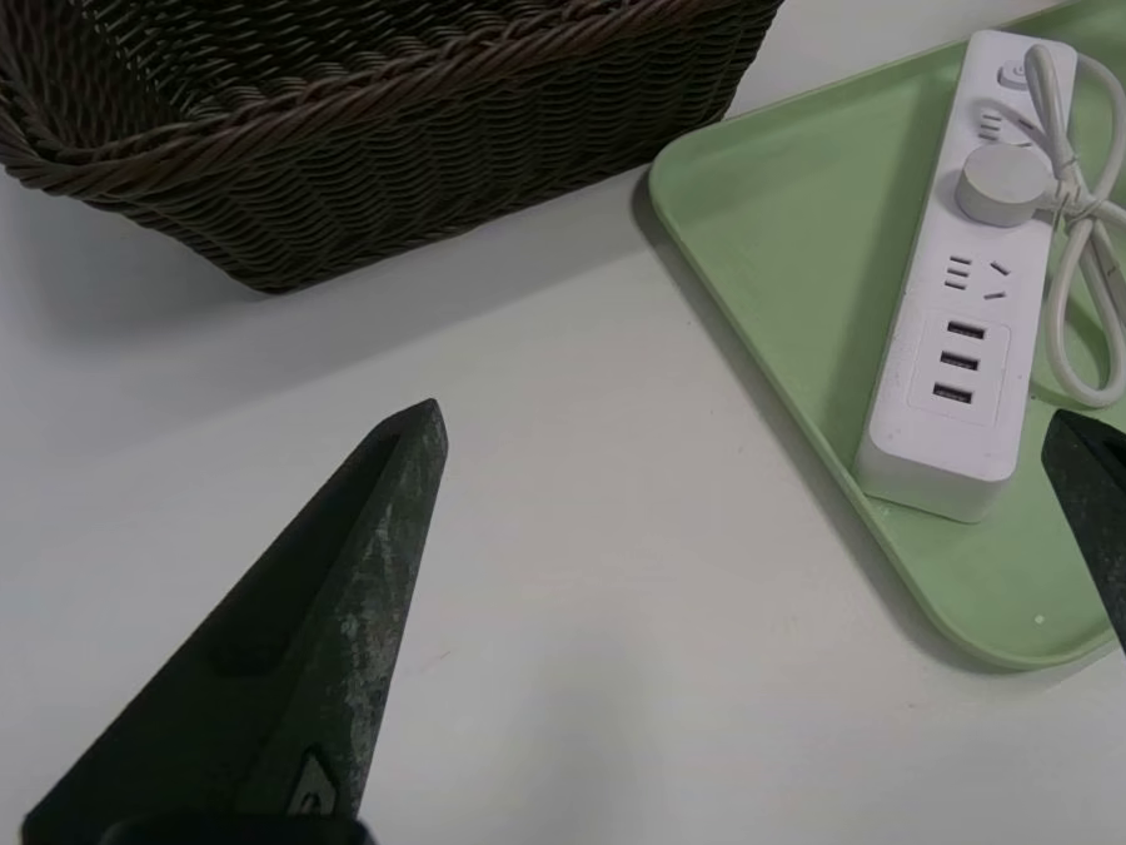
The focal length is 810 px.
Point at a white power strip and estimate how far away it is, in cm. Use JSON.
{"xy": [938, 446], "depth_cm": 25.6}
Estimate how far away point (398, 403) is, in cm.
31.2
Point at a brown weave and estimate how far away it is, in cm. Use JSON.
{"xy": [310, 133], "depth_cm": 25.1}
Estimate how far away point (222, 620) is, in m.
0.08
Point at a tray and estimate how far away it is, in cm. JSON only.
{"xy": [788, 189], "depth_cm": 35.9}
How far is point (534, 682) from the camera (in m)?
0.26
